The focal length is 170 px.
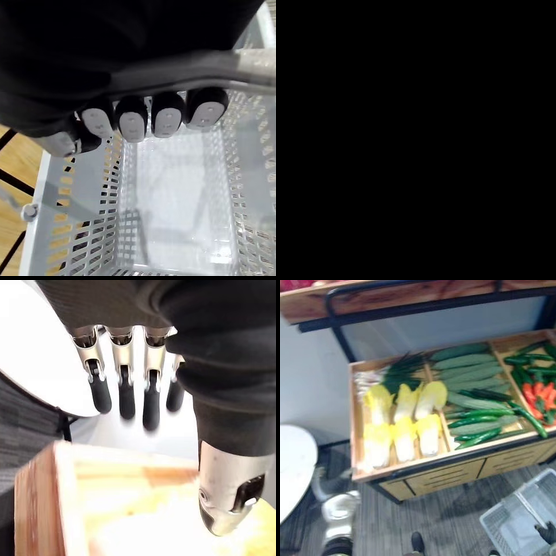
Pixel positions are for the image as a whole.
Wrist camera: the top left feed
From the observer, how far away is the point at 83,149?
101 millimetres

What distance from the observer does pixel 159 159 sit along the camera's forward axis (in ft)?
1.242

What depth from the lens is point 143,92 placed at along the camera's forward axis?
0.076 metres

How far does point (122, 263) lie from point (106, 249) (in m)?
0.062

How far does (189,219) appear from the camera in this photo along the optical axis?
0.329 m

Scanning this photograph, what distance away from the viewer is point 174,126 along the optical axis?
9.2cm

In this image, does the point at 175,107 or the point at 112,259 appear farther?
the point at 112,259

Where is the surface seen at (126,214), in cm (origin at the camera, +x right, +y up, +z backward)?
(-2.3, -15.9, -35.2)

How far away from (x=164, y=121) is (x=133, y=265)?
34.0cm

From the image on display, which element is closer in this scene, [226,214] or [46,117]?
[46,117]

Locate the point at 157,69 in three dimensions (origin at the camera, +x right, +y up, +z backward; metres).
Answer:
(0.007, 0.026, -0.067)

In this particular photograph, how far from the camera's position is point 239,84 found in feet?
0.227

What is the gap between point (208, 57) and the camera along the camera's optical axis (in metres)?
0.065

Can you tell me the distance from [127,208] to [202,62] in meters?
0.343

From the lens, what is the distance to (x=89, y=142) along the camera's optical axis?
100 millimetres

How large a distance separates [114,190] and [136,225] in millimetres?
83

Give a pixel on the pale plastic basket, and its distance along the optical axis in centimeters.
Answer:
(90,229), 25.3 centimeters

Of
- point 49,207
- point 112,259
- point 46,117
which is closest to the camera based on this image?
point 46,117
